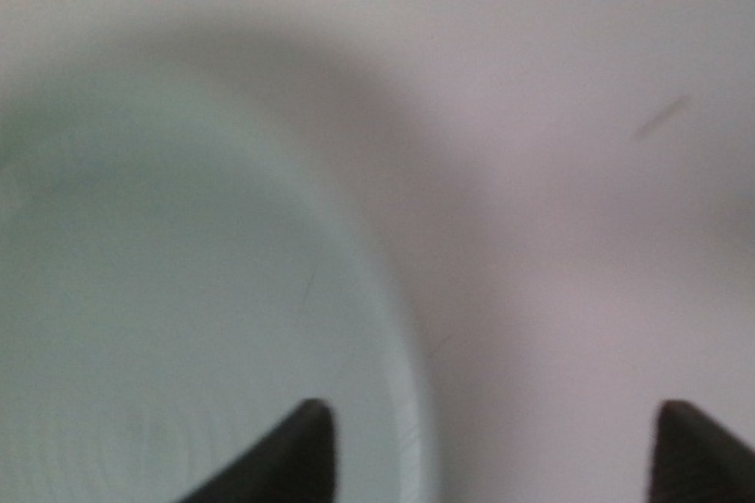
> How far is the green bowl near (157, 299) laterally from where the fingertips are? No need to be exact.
10 cm left.
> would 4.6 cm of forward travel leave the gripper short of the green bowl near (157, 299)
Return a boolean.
True
